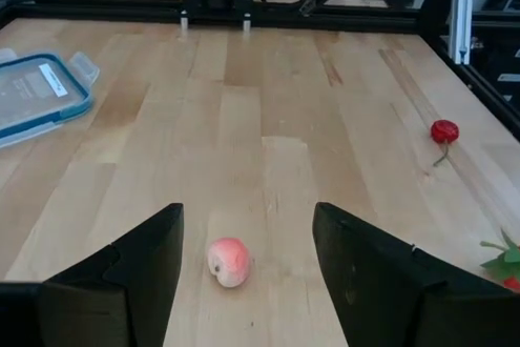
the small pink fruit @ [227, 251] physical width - 2.8 centimetres
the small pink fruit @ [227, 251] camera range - 23.0 centimetres
